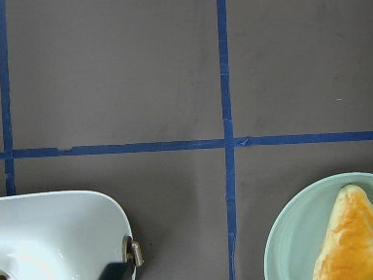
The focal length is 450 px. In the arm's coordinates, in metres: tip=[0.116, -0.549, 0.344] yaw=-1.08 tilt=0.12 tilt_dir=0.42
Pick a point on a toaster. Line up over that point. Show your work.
Toaster: pixel (26, 231)
Going straight down, the gripper lands at: (242, 167)
Gap right in the image ≈ -0.175 m
Gap up in the image ≈ -0.032 m
Image right, in the arm's axes = (cos(yaw), sin(yaw)) = (cos(-1.08), sin(-1.08)) = (0.471, -0.882)
Image up, in the arm's axes = (-sin(yaw), cos(yaw)) = (0.882, 0.471)
Move = gap right × image right + gap up × image up = -0.175 × (0.471, -0.882) + (-0.032) × (0.882, 0.471) = (-0.111, 0.139) m
Goal = tip + move = (0.116, -0.549) + (-0.111, 0.139) = (0.005, -0.410) m
Distance to move = √((-0.111)² + 0.139²) = 0.178 m
Lined up before the move (within 0.02 m)? 0.178 ≥ 0.02, so no
